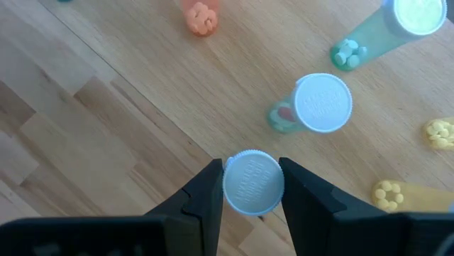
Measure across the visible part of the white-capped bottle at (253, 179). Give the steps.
Real size ~ 2.7 cm
Edges: (253, 149), (253, 215)
Size in pixels = 215 - 149 = 66 px
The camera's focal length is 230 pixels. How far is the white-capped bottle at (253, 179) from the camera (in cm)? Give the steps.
Distance = focal length * real size / size in pixels = 230 * 2.7 / 66 = 9.4 cm
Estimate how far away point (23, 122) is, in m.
0.287
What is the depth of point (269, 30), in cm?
16.8
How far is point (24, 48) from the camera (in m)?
0.292
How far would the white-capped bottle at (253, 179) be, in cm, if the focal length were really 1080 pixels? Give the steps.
Distance = focal length * real size / size in pixels = 1080 * 2.7 / 66 = 44.2 cm
